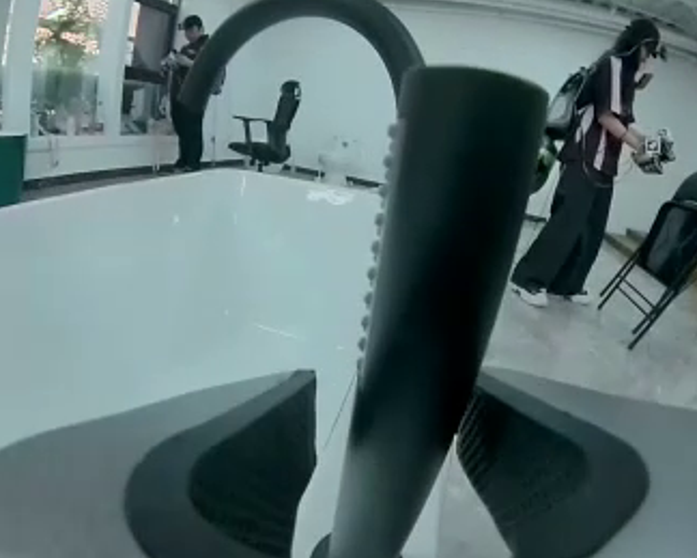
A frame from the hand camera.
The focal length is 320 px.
camera range to point column 76, row 216 - 0.51 m
more distant: point column 366, row 136 or point column 153, row 87 - Point column 366, row 136
3D dist point column 541, row 309 to point column 108, row 218 - 1.99 m
point column 108, row 218 z distance from camera - 0.59 m
point column 93, row 358 distance from lens - 0.61 m
distance from camera to point column 95, row 179 - 2.60 m
point column 541, row 309 depth value - 1.72 m
range point column 153, row 87 to point column 366, row 136 - 2.63 m
